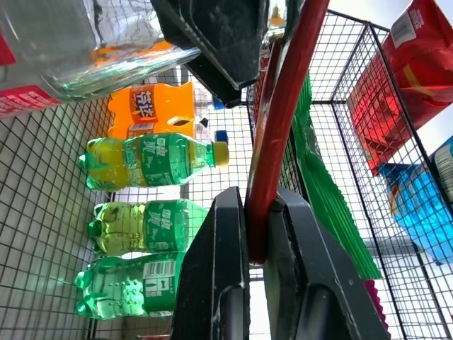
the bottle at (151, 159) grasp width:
5.8 centimeters
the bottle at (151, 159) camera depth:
29.8 centimeters
